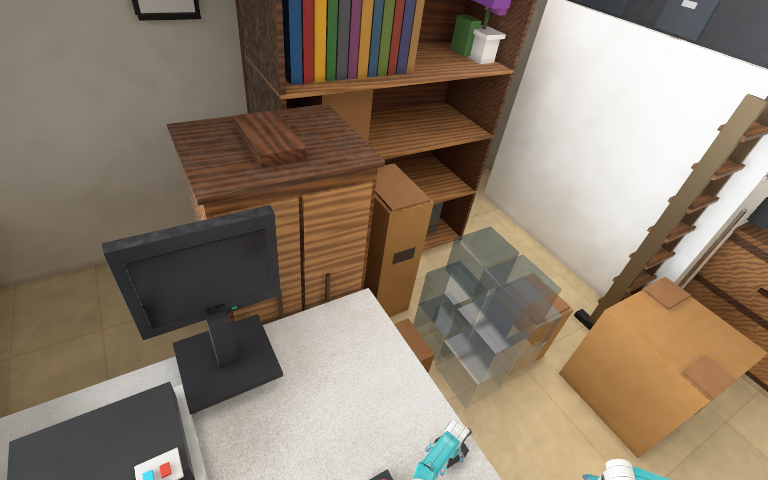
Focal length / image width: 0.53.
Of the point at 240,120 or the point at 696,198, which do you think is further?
the point at 696,198

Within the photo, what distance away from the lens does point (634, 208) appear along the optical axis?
3.152 meters

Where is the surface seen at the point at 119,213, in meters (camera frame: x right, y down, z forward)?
(-1.966, -0.197, 3.085)

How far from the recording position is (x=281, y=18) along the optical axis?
1.935 m

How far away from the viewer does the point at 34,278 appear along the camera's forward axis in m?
3.066

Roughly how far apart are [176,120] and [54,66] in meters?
0.694

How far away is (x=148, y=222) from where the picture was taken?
10.650ft

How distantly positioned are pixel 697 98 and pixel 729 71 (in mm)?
208

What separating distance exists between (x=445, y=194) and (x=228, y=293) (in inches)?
90.10

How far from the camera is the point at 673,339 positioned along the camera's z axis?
2.385m

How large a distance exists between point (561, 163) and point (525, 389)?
193.9 cm

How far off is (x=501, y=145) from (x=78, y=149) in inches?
137.67

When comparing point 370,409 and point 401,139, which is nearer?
point 370,409

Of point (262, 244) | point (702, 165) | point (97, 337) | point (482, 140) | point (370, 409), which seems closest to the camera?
point (262, 244)

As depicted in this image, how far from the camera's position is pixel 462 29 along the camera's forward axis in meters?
2.894

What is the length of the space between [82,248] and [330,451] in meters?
2.624

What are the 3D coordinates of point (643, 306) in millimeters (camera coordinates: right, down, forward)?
(1599, 410, 2557)

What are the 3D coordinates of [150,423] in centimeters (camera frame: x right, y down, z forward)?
(-82.3, 64.7, 146.4)

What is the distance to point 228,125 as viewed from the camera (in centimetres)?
191.6

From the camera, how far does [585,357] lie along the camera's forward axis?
2723 millimetres

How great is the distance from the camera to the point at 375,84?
7.941 feet

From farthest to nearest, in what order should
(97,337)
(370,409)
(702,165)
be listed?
(97,337)
(702,165)
(370,409)

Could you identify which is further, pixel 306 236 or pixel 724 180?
pixel 724 180
